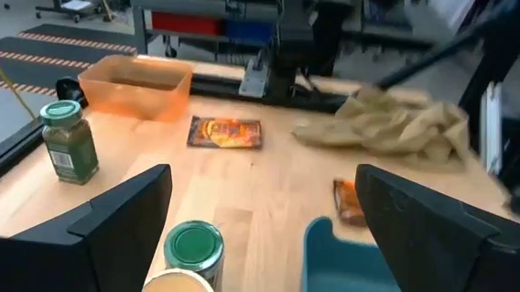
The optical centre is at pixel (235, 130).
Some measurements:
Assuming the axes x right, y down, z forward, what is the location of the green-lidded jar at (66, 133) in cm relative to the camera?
(-20.5, 0.4, 35.9)
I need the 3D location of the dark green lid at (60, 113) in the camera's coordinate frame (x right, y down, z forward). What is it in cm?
(-20.9, -1.9, 35.4)
